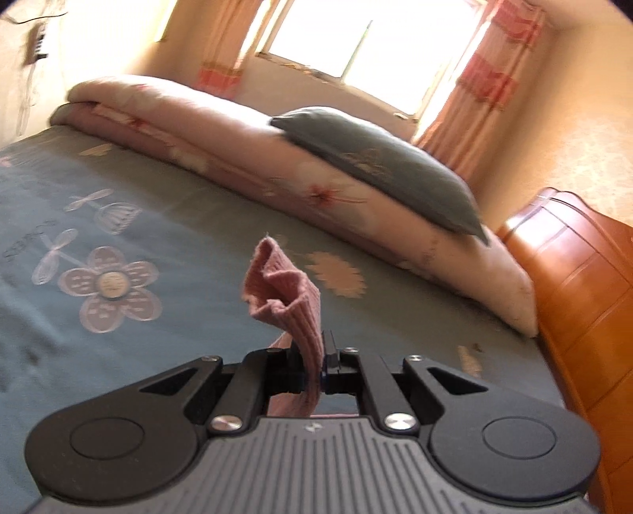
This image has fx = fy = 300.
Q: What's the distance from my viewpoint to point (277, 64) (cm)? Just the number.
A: 188.1
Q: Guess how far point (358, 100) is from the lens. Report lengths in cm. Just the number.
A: 200.0
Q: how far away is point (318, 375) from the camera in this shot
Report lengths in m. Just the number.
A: 0.103
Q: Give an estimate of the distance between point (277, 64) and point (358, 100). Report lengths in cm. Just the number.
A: 70.0
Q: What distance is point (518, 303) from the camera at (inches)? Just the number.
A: 32.1
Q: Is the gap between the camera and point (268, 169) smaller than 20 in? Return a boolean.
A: false
